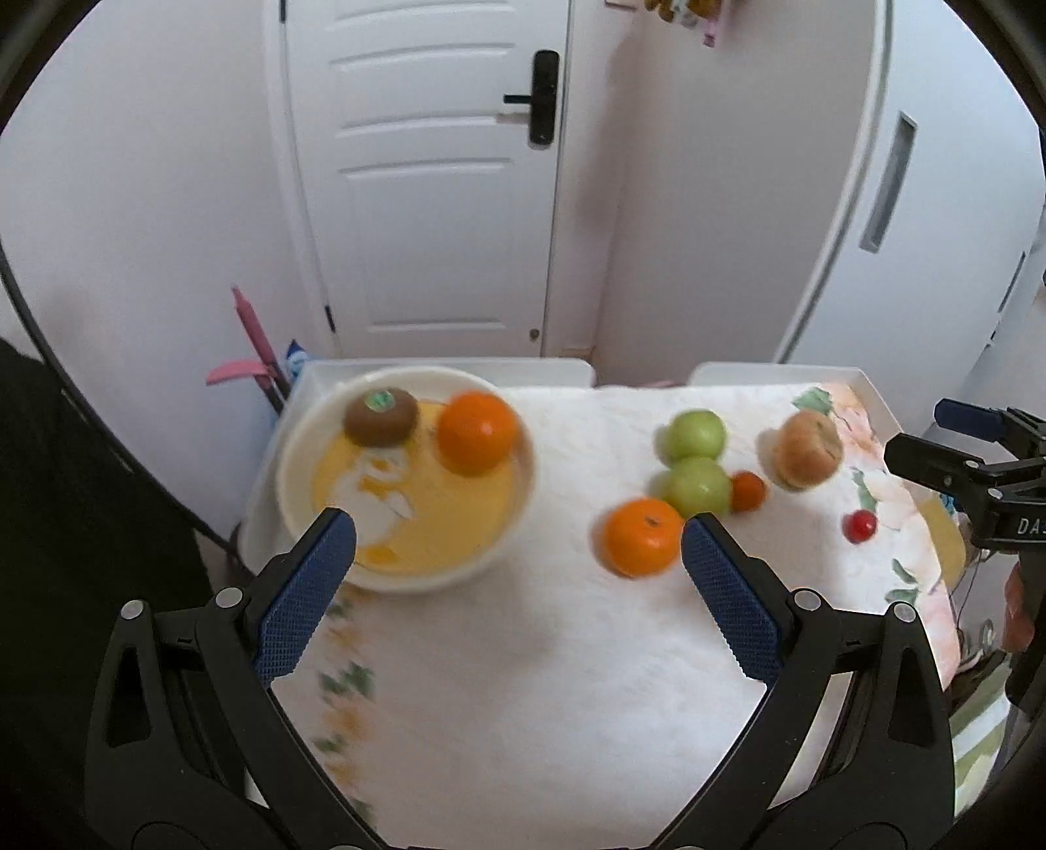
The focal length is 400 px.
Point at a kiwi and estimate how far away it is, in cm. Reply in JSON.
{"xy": [381, 416], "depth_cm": 29.5}
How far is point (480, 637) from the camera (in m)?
0.221
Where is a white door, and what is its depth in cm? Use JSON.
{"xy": [425, 176], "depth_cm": 95.6}
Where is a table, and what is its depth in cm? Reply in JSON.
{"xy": [578, 447], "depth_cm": 33.3}
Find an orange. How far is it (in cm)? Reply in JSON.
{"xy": [476, 431], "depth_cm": 27.8}
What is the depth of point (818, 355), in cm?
46.1
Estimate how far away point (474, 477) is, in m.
0.301
